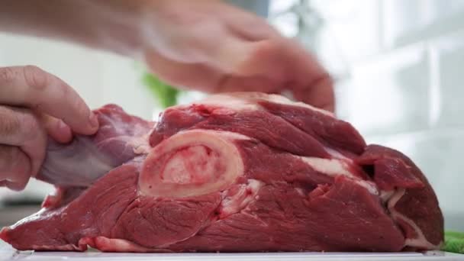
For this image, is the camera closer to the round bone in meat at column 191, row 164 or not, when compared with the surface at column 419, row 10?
Yes.
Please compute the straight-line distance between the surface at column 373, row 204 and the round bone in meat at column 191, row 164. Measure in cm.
10.0 cm.
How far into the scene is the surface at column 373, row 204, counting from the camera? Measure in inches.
17.5 in.
